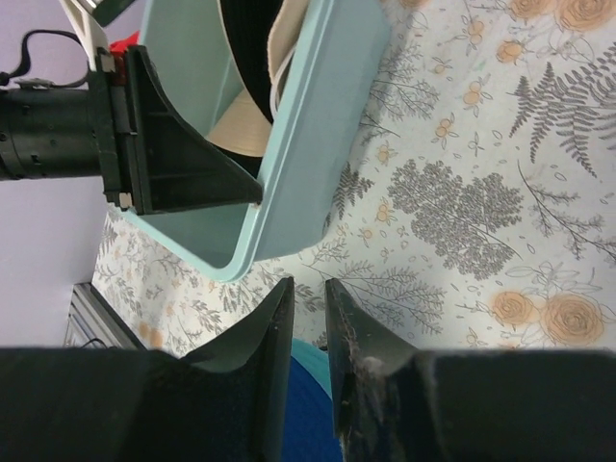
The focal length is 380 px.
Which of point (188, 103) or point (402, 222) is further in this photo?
point (188, 103)

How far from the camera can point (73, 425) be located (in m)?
0.030

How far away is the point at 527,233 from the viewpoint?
0.301 meters

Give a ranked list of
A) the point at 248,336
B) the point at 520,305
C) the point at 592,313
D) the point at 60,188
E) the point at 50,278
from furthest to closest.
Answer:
the point at 50,278, the point at 60,188, the point at 520,305, the point at 592,313, the point at 248,336

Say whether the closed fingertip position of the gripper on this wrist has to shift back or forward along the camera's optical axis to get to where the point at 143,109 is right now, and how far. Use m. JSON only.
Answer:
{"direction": "forward", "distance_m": 0.077}

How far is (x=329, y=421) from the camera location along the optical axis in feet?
0.796

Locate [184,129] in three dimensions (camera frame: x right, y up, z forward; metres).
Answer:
(-0.082, 0.068, 0.242)

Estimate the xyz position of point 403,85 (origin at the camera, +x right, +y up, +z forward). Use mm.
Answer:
(90, 147, 367)

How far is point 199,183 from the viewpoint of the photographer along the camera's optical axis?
25.5cm

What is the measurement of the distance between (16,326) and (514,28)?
38.19 inches

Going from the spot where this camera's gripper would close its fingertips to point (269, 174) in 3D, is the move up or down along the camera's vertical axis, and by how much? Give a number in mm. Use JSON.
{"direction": "up", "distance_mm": 63}

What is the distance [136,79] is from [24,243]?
67.3 cm

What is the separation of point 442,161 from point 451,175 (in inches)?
0.65

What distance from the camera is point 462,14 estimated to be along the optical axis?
1.096ft

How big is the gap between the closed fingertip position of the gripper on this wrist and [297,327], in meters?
0.307

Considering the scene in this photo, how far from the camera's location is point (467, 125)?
33.1 centimetres

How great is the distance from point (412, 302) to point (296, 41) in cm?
24.7

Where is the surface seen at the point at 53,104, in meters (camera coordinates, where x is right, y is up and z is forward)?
(-0.154, 0.078, 0.222)

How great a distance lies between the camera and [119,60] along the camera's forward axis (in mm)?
219

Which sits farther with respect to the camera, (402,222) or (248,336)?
(402,222)

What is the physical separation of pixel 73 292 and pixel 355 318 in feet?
2.957

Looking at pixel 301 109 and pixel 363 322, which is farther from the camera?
pixel 301 109

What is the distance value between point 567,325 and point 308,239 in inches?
9.23

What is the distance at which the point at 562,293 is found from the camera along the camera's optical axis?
287 mm

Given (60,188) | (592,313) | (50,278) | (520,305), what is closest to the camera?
(592,313)

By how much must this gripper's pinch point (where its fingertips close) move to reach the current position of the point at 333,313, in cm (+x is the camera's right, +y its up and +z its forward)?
(0.7, -0.4, -4.2)

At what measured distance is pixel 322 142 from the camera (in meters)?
0.337
